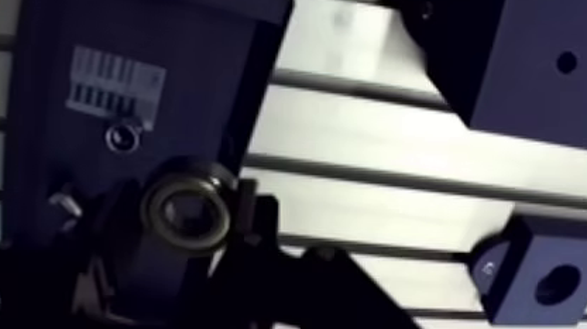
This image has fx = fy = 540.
<question>Is the point at (218, 7) farther from the camera than the bearing located at (185, 211), or is it the other way around?</question>
<answer>The point at (218, 7).</answer>
<question>Could you check which is nearer to the camera, the point at (505, 10) or the point at (424, 309)?</question>
<answer>The point at (505, 10).</answer>
<question>Need depth of the point at (332, 20) from the camera. (in centimetres)</question>
<answer>26.4 cm.</answer>
